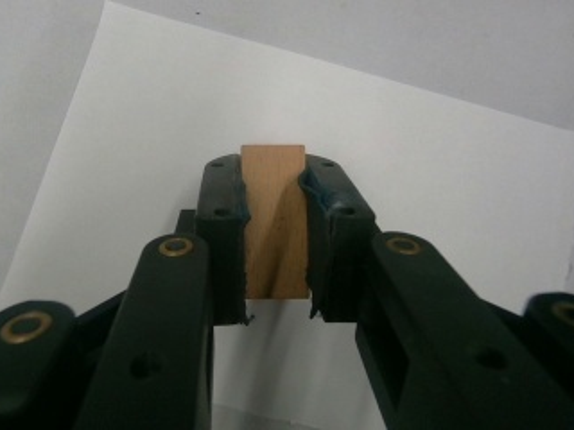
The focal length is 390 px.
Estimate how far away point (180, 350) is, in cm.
5.3
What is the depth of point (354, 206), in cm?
8.1
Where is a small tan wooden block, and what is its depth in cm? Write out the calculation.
Position in the image: (271, 162)
Endpoints: (272, 145), (277, 299)
Apparent size = √((277 - 272)² + (299 - 145)²) = 154 px
Actual size ≈ 3.8 cm
Distance = focal length × actual size / apparent size = 390 × 3.8 / 154 = 9.6 cm
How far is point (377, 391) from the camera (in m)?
0.074
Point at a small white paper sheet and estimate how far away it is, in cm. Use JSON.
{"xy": [461, 171], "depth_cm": 11.6}
